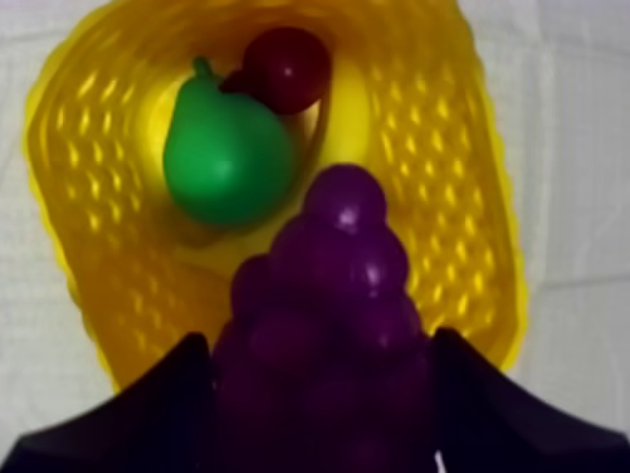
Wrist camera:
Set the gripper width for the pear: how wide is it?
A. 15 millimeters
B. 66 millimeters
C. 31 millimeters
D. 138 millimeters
B
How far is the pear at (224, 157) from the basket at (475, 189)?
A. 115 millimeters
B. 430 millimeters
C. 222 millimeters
A
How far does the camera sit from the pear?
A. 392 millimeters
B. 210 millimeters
B
